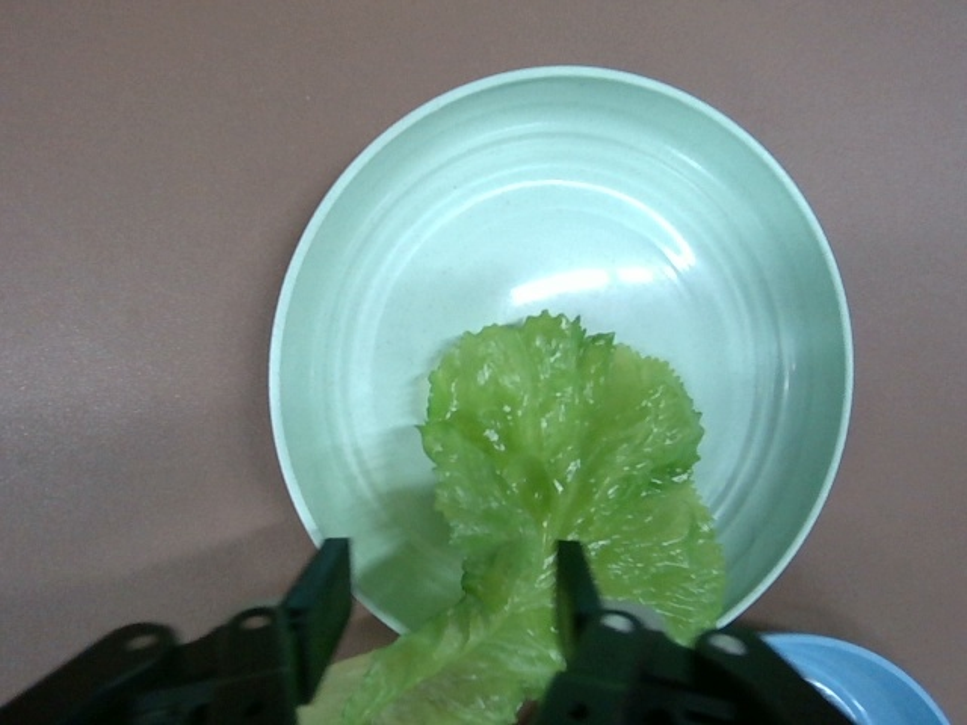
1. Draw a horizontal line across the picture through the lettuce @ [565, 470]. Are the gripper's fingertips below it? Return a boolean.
True.
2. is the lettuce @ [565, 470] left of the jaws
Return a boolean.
False
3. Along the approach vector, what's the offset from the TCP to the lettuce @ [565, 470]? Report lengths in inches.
0.8 in.
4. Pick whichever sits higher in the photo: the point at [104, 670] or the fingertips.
The fingertips.
